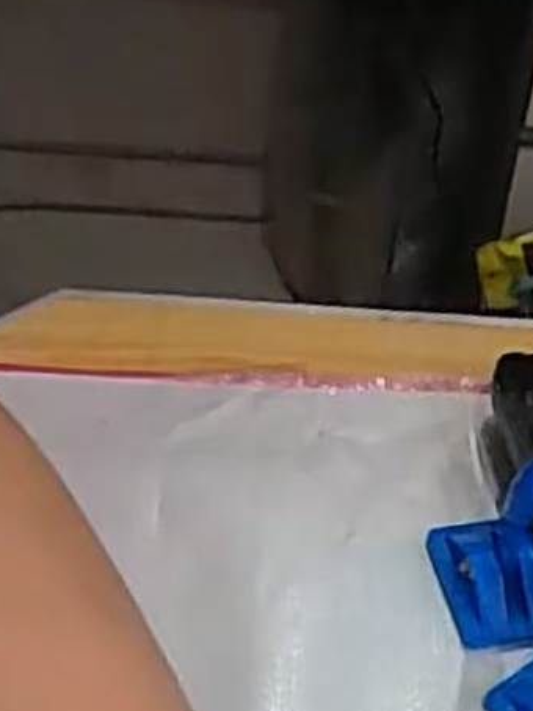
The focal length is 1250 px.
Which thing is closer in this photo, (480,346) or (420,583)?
(420,583)

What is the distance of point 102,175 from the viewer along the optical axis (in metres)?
1.870

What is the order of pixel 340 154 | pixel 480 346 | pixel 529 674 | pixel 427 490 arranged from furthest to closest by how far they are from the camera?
pixel 340 154 → pixel 480 346 → pixel 427 490 → pixel 529 674

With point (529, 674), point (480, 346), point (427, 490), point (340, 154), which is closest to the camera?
point (529, 674)

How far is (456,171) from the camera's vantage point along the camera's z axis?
152.4 cm

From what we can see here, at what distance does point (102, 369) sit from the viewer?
454 millimetres

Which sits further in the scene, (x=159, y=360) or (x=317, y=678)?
(x=159, y=360)

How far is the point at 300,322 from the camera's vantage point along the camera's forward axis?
0.472 metres

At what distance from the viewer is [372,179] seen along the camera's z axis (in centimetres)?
160.3

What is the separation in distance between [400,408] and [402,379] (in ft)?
0.062

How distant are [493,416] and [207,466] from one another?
0.342 feet

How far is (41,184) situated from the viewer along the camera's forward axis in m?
1.908

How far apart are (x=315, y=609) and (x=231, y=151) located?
4.629 feet

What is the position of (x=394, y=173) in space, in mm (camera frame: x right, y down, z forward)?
(161, -228, 1575)

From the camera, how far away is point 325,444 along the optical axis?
0.428 meters

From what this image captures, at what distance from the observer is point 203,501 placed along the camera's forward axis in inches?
16.09

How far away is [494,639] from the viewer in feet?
1.222

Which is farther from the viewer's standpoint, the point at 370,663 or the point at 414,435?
the point at 414,435

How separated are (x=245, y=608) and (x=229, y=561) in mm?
20

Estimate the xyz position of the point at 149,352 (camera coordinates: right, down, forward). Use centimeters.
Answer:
(-4.2, -0.1, 45.7)

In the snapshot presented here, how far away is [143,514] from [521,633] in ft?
0.409

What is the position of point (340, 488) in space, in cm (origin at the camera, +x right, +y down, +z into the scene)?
(2.5, 4.4, 41.6)

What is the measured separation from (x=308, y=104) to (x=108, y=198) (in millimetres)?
430
